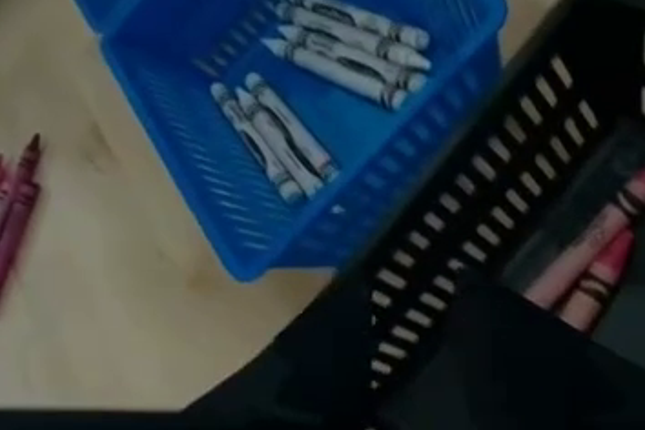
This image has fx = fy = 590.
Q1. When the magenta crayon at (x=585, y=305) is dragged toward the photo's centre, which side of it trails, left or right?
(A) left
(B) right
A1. B

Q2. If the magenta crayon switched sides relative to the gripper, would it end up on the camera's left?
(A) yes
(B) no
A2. A

